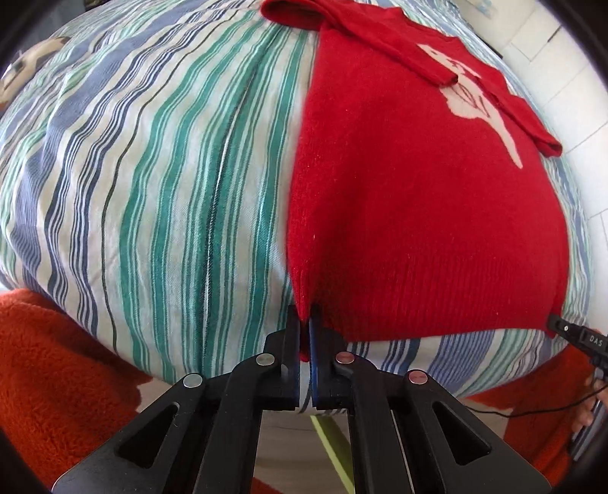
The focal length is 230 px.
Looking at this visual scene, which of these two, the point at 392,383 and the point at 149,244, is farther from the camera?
the point at 149,244

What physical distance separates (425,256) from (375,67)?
146 millimetres

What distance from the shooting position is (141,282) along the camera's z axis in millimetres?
98

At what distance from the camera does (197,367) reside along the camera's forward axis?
102 mm

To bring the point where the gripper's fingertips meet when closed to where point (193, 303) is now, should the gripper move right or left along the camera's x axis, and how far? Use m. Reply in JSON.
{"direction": "left", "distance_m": 0.050}

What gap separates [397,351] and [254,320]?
69 millimetres

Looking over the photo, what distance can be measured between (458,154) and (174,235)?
0.564 feet

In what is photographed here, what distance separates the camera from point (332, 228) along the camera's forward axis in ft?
0.310

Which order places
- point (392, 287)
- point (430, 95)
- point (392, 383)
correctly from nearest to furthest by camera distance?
1. point (392, 383)
2. point (392, 287)
3. point (430, 95)

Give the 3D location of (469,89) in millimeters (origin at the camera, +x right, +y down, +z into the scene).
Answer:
(194, -188, 166)

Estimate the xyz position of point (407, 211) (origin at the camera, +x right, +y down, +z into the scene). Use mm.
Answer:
(49, -19, 100)

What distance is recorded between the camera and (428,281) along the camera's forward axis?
0.095m

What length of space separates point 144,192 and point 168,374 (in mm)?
102

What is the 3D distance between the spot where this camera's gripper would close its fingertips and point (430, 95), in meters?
0.187

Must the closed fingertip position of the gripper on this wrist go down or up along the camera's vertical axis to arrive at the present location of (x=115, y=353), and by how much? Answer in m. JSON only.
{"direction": "down", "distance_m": 0.027}

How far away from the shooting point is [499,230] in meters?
0.103

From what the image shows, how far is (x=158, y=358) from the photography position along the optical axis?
0.103 meters

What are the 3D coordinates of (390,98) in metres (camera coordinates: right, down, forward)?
(0.058, -0.098, 0.118)

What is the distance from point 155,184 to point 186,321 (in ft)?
0.240

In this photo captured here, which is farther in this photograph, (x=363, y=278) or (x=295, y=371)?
(x=363, y=278)

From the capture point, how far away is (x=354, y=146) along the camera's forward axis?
0.102 meters

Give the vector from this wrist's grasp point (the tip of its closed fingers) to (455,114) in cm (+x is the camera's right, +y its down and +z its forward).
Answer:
(12.4, -14.5, 0.3)

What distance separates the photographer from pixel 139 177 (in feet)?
0.336

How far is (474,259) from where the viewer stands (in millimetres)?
99

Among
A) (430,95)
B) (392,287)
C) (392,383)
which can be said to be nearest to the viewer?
(392,383)

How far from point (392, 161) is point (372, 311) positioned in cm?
7.3

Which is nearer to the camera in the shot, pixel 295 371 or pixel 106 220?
pixel 295 371
